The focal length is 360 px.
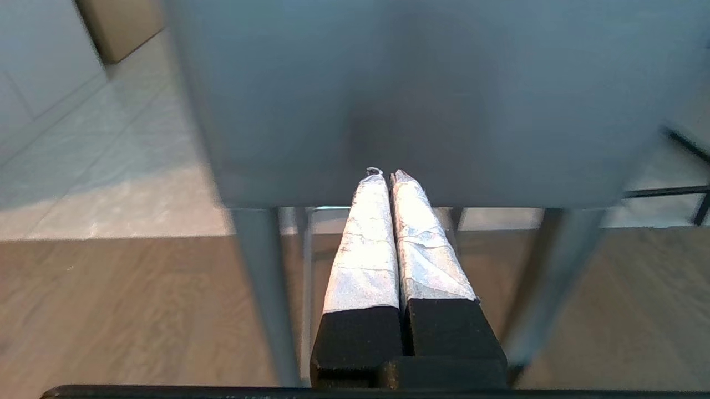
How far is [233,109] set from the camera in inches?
10.26

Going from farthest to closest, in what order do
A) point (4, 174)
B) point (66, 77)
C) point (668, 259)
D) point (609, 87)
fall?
point (66, 77)
point (4, 174)
point (668, 259)
point (609, 87)

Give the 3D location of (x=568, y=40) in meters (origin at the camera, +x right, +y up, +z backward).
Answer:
(0.139, 0.106, -0.235)

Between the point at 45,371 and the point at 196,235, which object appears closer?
the point at 45,371

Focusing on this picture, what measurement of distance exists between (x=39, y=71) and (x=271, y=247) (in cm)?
170.0

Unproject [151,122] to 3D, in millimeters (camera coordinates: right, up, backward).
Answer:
(-867, 337, -1511)

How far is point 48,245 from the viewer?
38.72 inches

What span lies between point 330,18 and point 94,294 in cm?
95.6

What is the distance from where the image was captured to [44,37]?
145.8cm

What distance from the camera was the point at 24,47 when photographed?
4.503ft

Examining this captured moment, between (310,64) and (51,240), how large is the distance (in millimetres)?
1132

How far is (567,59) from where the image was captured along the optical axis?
243 mm

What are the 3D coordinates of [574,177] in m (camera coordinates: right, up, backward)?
(0.187, 0.022, -0.308)

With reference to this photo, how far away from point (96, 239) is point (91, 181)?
0.307m

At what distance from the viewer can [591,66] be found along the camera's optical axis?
0.809ft

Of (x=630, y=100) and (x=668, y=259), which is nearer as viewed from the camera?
(x=630, y=100)

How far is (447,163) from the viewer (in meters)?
0.297

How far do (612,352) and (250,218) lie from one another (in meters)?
0.843

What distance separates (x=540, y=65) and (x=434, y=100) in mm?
74

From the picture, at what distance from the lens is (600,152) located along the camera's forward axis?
0.292 m

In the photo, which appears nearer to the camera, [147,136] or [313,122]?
[313,122]

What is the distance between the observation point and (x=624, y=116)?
27.2cm

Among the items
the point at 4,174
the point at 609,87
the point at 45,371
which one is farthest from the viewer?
the point at 4,174
